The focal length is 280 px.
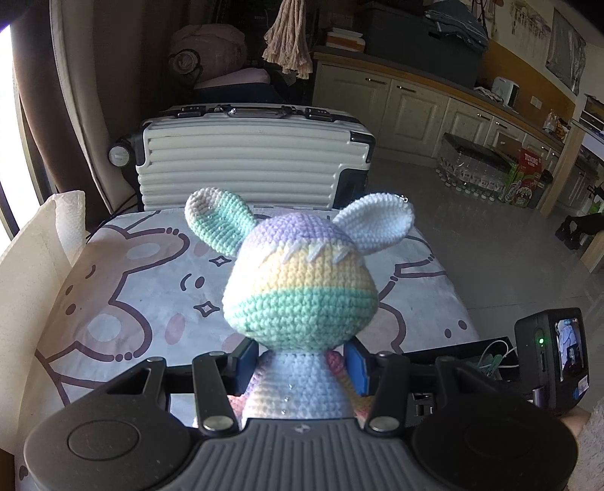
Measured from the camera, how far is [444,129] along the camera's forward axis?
1.226 meters

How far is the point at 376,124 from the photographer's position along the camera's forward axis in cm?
121.6

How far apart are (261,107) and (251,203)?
0.688 ft

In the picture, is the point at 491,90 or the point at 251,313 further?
the point at 491,90

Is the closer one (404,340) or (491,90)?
(404,340)

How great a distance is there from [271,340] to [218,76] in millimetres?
744

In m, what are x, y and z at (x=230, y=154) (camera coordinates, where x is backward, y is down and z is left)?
(-0.481, -0.226, 0.132)

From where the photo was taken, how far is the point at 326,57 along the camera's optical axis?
3.109ft

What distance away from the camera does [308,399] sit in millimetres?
117

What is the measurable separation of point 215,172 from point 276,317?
0.461 m

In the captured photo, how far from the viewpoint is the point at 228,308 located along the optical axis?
0.454ft

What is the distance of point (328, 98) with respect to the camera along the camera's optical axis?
1112 mm

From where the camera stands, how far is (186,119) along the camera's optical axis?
452mm

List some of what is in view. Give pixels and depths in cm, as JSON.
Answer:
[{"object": "cartoon-print cloth", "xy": [132, 302], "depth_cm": 37.1}, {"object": "pastel crocheted doll", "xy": [300, 291], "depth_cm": 12.5}, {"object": "cream hard-shell suitcase", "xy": [245, 162], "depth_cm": 49.9}]

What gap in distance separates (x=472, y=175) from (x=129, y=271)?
147.0 cm

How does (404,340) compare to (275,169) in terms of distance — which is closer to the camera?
(404,340)

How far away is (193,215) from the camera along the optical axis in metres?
0.178

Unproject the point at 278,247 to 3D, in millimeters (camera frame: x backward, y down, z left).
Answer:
(-134, -13, 11)
